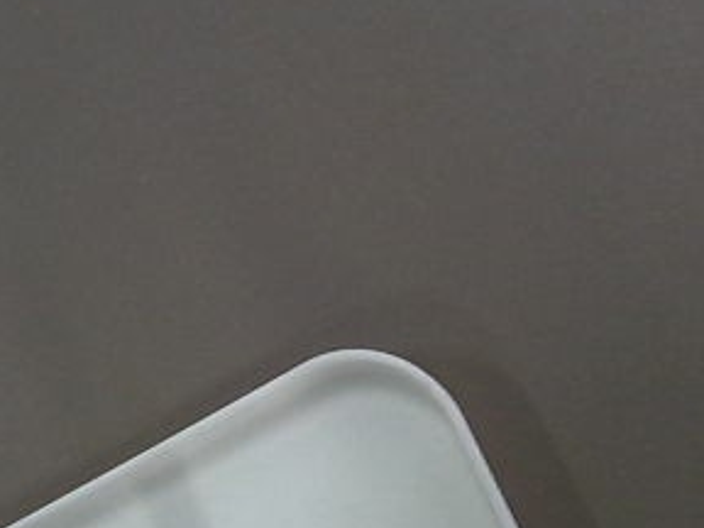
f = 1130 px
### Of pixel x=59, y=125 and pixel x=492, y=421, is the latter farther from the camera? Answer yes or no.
no

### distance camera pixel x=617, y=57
about 31.5 cm

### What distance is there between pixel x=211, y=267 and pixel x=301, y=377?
about 4.9 cm

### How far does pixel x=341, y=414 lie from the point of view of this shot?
about 33.3 cm

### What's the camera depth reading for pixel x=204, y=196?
about 35.5 cm

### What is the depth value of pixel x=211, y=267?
about 35.3 cm

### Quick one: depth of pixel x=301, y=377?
about 33.1 cm

